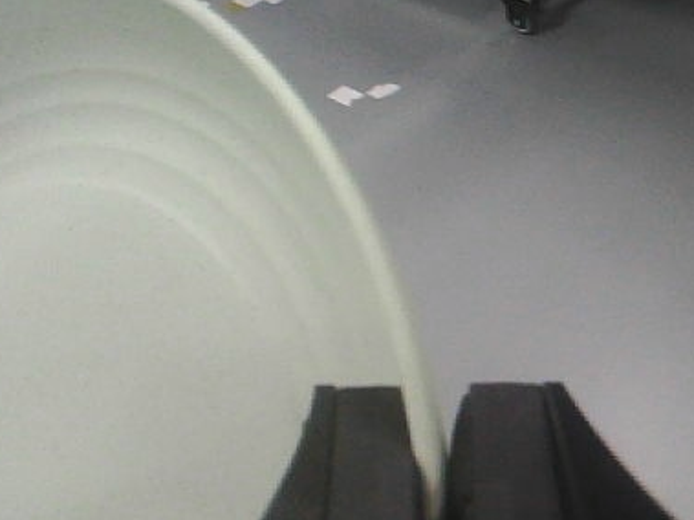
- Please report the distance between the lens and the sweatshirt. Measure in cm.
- I don't see the sweatshirt anywhere in the frame.
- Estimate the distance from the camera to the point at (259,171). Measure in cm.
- Maybe 15 centimetres.
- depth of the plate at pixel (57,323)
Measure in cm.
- The depth is 19 centimetres.
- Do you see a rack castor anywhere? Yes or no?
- Yes
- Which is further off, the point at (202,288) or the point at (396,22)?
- The point at (396,22) is the more distant one.
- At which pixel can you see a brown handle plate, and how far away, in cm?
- I can't spot any brown handle plate.
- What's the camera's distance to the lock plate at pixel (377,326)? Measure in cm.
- No lock plate in view, so I can't say.
